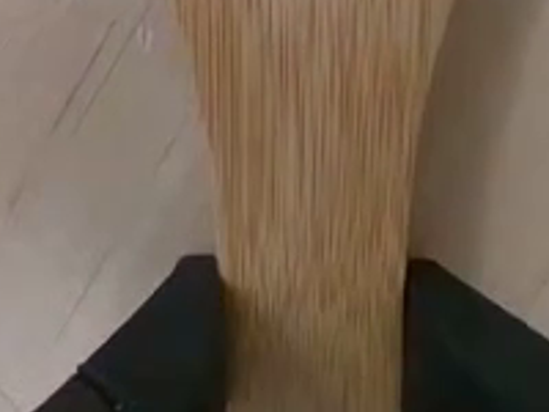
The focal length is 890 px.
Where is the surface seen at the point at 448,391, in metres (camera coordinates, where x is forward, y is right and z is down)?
(0.081, 0.015, 0.016)

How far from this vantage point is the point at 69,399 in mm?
69

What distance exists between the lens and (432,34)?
9.0 centimetres

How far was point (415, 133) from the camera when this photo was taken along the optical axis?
0.306ft

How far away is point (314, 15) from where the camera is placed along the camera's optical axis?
0.09 meters

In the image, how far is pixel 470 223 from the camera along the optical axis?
96mm

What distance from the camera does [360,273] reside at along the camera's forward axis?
9.8cm

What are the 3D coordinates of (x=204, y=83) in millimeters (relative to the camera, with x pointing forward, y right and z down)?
(91, -7, -13)

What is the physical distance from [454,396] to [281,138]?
3.1 cm

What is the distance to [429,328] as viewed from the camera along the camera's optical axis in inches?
3.41

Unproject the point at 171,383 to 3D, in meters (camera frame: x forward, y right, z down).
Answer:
(0.072, -0.008, 0.014)

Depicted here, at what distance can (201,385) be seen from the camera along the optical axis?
0.07 m

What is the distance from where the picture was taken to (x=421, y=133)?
0.10 meters
